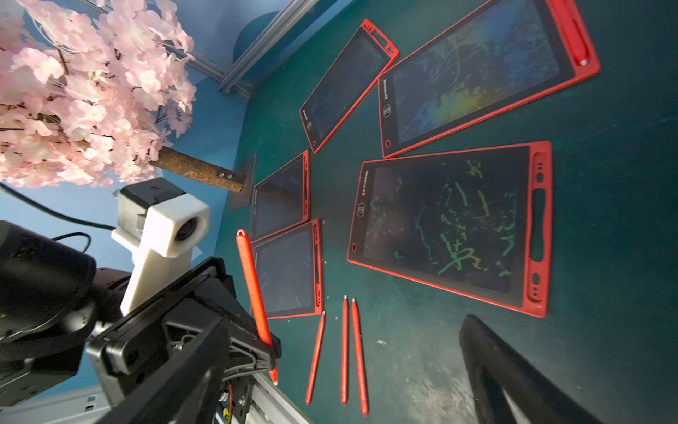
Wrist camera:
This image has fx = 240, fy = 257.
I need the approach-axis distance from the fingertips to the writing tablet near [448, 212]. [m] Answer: 0.169 m.
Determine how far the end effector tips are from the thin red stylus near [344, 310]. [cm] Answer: 25.7 cm.
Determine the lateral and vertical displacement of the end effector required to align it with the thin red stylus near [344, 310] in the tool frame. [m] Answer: 0.006 m right and 0.191 m down.
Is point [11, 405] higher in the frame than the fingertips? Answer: No.
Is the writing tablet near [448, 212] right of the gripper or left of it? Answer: Right.
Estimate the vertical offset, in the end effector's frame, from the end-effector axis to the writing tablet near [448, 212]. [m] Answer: 0.044 m down.
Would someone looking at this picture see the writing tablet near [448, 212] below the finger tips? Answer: No.
